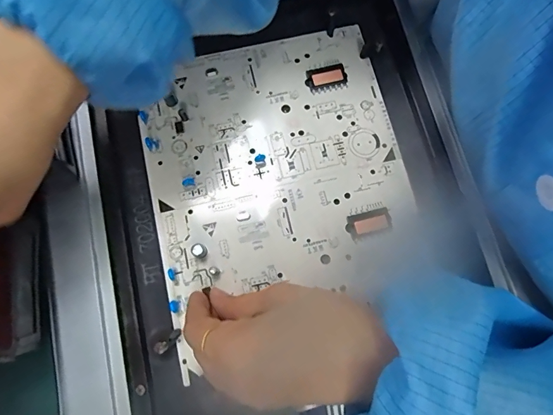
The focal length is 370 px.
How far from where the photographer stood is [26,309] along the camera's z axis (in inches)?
9.93

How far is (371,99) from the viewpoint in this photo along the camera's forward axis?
32.2cm

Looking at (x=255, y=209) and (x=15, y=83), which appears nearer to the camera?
(x=15, y=83)

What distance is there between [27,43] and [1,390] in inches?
9.24

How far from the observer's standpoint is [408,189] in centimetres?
30.5

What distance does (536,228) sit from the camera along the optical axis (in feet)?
0.726

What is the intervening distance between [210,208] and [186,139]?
0.063 m

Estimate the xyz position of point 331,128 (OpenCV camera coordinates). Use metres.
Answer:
(0.047, -0.067, 0.316)

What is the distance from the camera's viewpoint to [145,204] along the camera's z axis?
0.301 metres

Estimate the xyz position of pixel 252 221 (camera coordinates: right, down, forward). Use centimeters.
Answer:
(-1.9, 1.1, 29.7)

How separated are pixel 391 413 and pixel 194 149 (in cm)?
23.6

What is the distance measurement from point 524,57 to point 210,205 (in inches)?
8.88

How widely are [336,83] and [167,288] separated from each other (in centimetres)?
21.9

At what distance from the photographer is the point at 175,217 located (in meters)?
0.298

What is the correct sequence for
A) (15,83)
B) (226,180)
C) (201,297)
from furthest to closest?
(226,180) > (201,297) > (15,83)

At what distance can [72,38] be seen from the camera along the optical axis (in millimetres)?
170

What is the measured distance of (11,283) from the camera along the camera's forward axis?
26.1cm

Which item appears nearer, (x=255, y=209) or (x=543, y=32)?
(x=543, y=32)

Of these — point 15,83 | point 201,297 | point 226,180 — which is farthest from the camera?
point 226,180

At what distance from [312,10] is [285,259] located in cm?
22.1

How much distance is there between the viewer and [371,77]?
326 millimetres

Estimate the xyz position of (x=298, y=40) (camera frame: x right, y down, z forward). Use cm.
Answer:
(2.0, -15.1, 33.4)

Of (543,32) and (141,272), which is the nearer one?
(543,32)
